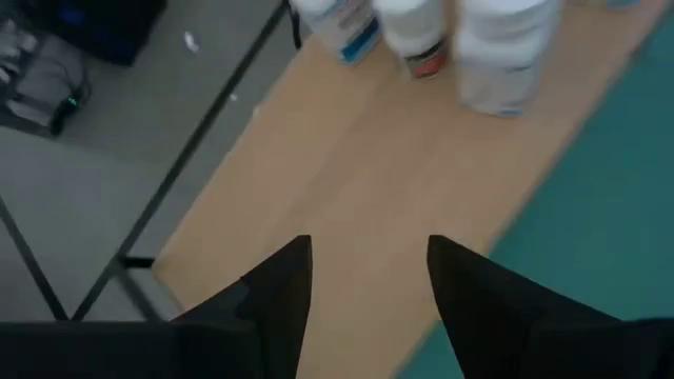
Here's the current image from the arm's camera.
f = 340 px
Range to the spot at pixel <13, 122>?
1940 millimeters
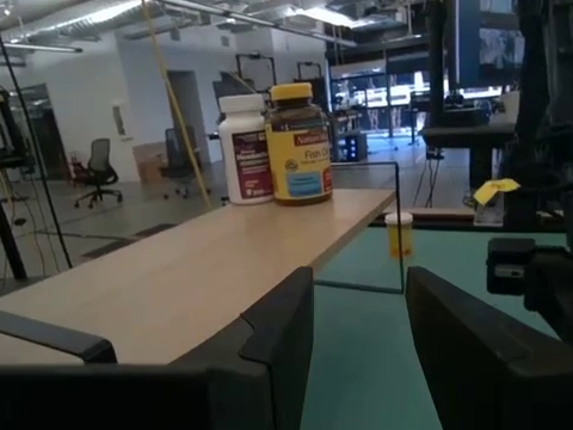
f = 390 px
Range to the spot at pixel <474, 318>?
69 millimeters
